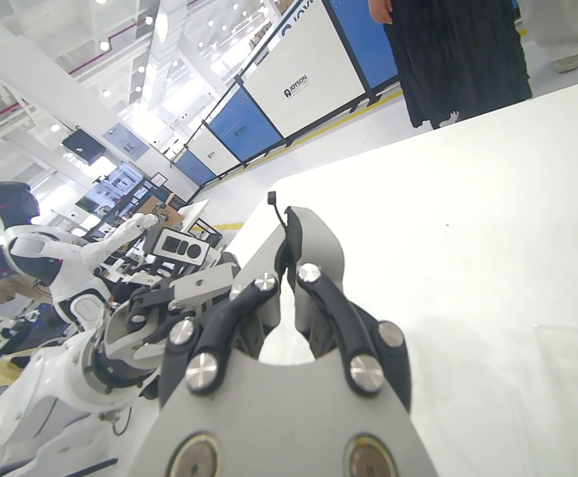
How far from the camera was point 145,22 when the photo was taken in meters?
3.635

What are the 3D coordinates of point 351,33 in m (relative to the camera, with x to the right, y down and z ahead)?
(0.545, -1.760, 1.718)

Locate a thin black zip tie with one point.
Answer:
(273,202)

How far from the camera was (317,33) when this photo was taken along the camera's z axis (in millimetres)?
1821

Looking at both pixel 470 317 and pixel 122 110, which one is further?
pixel 122 110

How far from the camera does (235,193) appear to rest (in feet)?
10.357

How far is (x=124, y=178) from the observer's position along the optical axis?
417.0 cm

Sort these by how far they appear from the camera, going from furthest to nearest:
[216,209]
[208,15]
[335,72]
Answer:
[208,15]
[216,209]
[335,72]

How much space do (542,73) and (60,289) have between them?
291.3cm

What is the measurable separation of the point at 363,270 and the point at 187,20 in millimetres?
5726

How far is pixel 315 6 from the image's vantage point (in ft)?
5.477

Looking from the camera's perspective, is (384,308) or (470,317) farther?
(384,308)

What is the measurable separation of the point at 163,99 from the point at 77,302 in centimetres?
478.0

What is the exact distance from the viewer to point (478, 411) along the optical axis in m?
0.163

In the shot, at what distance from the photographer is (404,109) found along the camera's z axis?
167.8 centimetres

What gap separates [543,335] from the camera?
162 millimetres

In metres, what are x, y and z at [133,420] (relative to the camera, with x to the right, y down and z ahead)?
(-1.157, 1.354, 1.664)

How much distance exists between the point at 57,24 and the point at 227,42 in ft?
8.339
